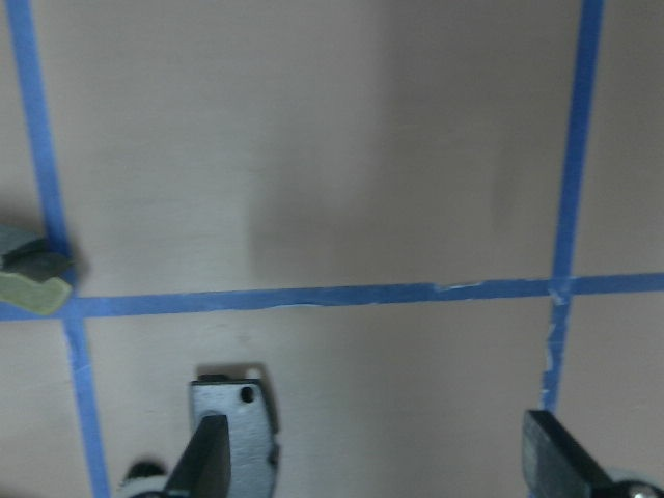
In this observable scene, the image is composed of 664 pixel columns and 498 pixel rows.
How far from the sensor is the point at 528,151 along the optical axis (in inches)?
8.68

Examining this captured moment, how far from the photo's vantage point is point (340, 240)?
22.7cm

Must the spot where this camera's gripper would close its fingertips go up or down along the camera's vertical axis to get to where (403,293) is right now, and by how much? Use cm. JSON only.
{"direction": "up", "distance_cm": 3.7}

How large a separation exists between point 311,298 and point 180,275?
63mm

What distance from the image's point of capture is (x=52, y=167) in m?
0.212

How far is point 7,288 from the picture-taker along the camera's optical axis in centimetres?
20.3

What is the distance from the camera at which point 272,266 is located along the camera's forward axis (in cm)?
22.9

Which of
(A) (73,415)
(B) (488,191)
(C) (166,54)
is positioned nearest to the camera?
(C) (166,54)

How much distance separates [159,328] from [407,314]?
0.400 feet

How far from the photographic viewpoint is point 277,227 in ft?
0.735

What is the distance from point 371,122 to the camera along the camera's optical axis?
0.700 ft

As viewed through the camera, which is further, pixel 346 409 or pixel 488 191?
pixel 346 409

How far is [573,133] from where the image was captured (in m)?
0.219

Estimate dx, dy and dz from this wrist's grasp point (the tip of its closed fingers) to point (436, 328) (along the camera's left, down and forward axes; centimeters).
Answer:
(-3.9, -1.9, 8.2)

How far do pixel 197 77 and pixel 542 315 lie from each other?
0.199 m

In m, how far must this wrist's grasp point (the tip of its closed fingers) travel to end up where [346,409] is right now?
0.096

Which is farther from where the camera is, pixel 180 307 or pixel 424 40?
pixel 180 307

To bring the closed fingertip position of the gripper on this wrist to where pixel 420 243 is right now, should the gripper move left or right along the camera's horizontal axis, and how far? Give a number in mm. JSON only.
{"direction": "right", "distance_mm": 29}

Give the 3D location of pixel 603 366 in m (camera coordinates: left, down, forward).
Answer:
(-0.142, 0.061, 0.253)

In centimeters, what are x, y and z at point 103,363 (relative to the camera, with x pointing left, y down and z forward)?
(11.5, 5.6, 23.8)

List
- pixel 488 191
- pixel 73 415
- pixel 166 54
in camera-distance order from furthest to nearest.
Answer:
pixel 73 415, pixel 488 191, pixel 166 54

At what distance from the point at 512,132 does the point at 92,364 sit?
22.9cm

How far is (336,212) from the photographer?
22.3 cm

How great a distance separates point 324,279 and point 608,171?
143 mm

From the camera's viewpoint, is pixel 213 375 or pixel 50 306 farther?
pixel 213 375

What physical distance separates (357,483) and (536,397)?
0.108 m

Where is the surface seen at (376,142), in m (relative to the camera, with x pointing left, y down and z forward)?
(-0.019, -0.049, 0.216)
